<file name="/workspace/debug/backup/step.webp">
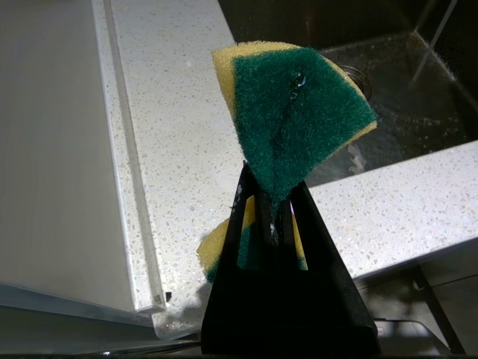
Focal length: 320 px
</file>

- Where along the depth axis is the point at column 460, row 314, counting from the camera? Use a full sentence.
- The image puts the point at column 460, row 314 at a depth of 87.7 cm.
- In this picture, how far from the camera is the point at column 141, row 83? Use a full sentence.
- From where the picture was taken, the point at column 141, row 83 is about 40.6 cm away.
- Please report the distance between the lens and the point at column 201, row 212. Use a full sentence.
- The depth at the point at column 201, row 212 is 32.7 cm.
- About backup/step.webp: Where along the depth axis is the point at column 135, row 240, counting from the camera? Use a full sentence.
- The point at column 135, row 240 is at a depth of 28.3 cm.
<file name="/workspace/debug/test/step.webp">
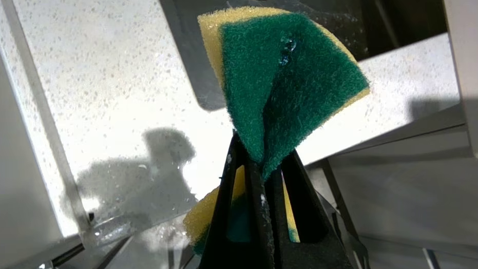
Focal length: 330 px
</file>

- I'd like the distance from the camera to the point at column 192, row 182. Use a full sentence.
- The range from the camera to the point at column 192, row 182 is 36.9 cm.
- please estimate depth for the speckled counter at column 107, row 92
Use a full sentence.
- From where the picture was taken, the speckled counter at column 107, row 92 is about 36.7 cm away.
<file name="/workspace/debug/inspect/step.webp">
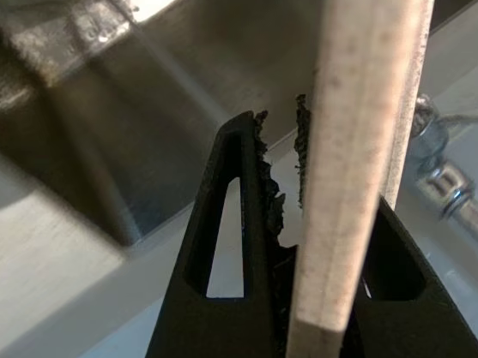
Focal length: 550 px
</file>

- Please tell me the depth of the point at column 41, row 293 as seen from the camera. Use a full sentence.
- From where the picture was taken, the point at column 41, row 293 is about 41.0 cm away.
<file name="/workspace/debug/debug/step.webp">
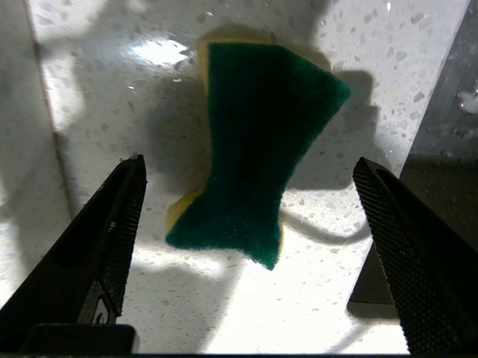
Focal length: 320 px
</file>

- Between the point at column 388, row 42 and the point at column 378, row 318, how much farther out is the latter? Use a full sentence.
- The range offset of the point at column 378, row 318 beyond the point at column 388, row 42 is 8.1 cm.
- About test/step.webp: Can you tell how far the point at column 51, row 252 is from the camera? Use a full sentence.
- The range from the camera to the point at column 51, row 252 is 26.0 cm.
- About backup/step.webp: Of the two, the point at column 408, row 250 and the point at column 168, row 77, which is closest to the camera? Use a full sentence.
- From the camera's viewpoint, the closer of the point at column 408, row 250 and the point at column 168, row 77 is the point at column 408, row 250.
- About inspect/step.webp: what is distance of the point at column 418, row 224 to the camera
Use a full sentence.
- From where the picture was taken, the point at column 418, row 224 is about 50.0 cm away.
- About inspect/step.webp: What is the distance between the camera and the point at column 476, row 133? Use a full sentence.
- The distance between the camera and the point at column 476, row 133 comes out to 52.7 cm.
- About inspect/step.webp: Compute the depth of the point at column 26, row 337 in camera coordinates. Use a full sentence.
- The point at column 26, row 337 sits 44.6 cm from the camera.
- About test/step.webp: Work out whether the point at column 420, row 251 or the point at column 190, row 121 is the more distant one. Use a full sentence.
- In terms of distance to the camera, between the point at column 420, row 251 and the point at column 190, row 121 the larger belongs to the point at column 420, row 251.
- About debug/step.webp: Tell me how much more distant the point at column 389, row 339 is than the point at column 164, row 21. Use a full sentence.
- Relative to the point at column 164, row 21, the point at column 389, row 339 is further back by 9.9 cm.
